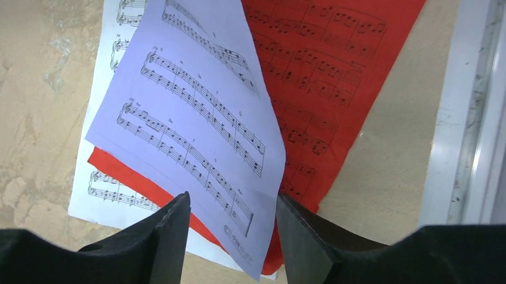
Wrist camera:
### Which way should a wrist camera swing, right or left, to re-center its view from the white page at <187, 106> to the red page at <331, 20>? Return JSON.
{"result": "right"}

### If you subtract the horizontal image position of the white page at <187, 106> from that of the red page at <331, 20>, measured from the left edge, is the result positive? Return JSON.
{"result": "yes"}

